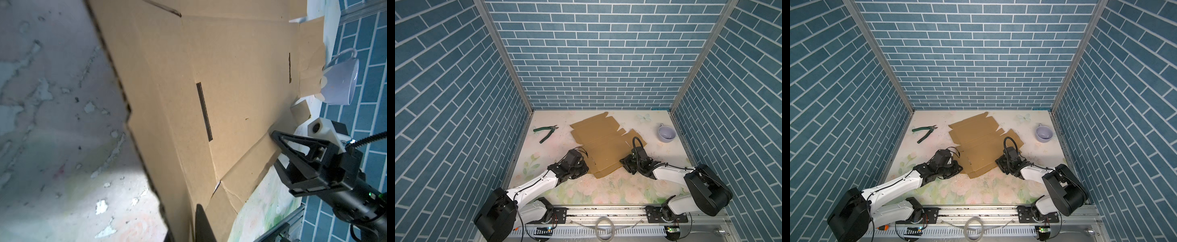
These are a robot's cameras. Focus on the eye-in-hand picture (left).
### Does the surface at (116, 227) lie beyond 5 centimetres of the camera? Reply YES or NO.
YES

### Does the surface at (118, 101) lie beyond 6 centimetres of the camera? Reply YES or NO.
YES

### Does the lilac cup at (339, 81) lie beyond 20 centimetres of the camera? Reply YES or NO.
YES

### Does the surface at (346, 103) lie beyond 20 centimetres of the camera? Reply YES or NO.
YES

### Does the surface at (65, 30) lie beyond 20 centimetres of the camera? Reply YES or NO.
NO

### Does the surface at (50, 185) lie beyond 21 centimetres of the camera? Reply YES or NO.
NO

